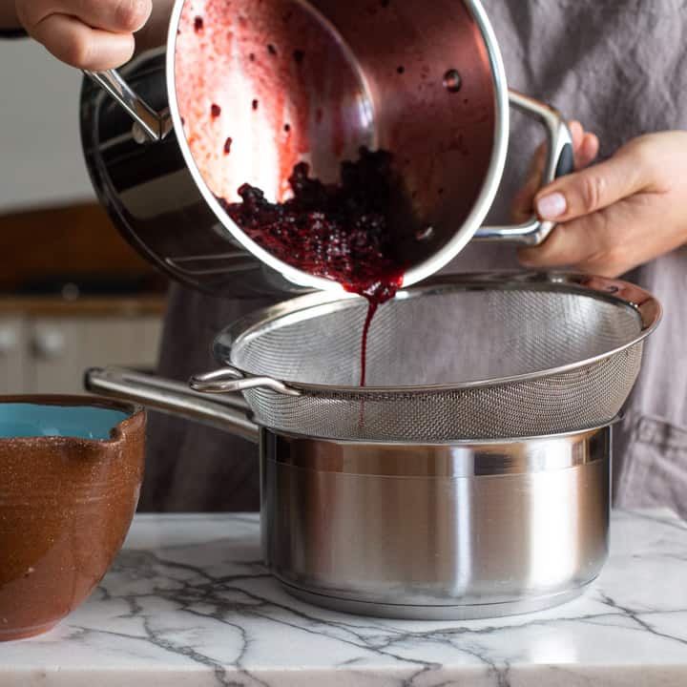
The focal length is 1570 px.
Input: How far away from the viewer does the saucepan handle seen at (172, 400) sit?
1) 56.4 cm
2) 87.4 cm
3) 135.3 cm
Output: 2) 87.4 cm
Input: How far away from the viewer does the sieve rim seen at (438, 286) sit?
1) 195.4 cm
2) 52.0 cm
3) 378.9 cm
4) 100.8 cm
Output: 4) 100.8 cm
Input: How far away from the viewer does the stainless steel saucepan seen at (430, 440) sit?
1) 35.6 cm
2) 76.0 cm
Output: 2) 76.0 cm
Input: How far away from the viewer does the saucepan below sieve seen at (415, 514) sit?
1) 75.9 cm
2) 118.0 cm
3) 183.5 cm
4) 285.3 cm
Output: 1) 75.9 cm
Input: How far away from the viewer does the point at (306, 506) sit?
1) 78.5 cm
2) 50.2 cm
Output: 1) 78.5 cm
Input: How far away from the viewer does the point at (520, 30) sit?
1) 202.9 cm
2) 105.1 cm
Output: 2) 105.1 cm
